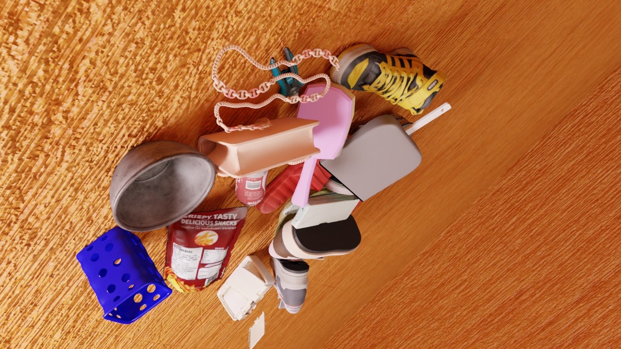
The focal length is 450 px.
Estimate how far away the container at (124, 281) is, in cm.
68.2
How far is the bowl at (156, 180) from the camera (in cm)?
60.4
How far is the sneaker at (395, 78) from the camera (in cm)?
77.4
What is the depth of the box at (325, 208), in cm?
97.6
